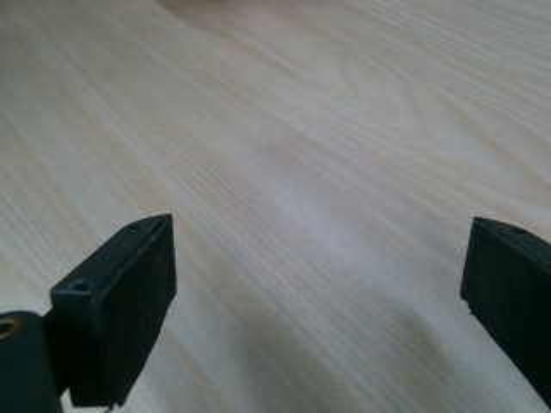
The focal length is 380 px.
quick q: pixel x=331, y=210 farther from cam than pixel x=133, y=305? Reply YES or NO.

YES

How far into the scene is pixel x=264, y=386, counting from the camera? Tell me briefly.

The estimated depth of pixel x=264, y=386 from the camera is 113 mm.

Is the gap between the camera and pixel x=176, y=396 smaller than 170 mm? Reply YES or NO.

YES

